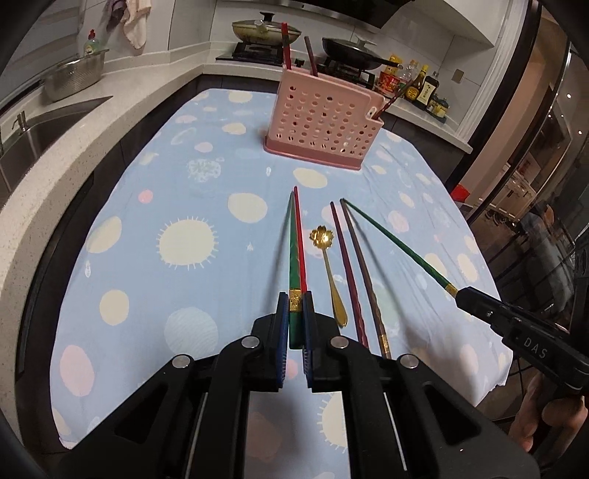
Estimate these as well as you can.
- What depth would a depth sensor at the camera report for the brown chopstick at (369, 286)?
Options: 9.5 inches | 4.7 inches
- 9.5 inches
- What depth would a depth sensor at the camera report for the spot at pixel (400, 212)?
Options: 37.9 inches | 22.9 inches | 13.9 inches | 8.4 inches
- 13.9 inches
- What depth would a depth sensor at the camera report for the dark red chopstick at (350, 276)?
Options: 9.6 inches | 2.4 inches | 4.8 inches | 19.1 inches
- 9.6 inches
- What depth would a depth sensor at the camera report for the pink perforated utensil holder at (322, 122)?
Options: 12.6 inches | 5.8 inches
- 12.6 inches
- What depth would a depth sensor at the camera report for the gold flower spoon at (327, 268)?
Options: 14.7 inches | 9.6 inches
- 9.6 inches
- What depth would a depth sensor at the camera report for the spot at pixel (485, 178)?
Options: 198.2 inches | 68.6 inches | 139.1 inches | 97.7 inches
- 68.6 inches
